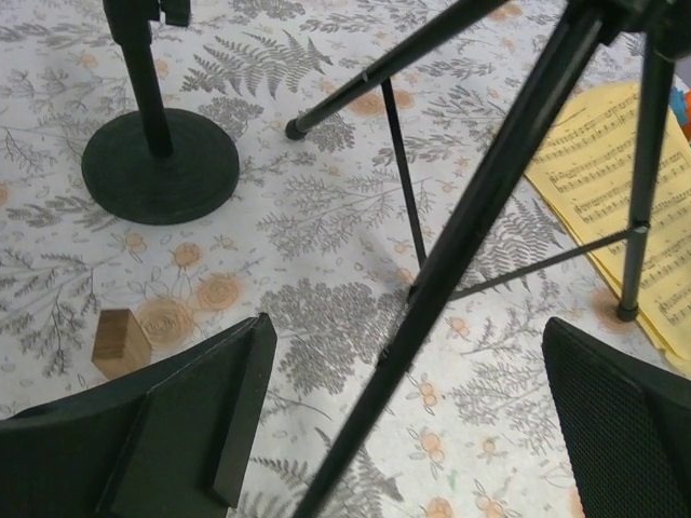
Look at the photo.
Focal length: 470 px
What's the horizontal offset of the small wooden block from the tool tip in this view? In mm, please. Tell me briefly. -> Best guess: 149mm to the left.
Along the approach vector, what's the offset from the TCP to the small wooden block? In mm, please. Tell me briefly. -> Approximately 36mm.
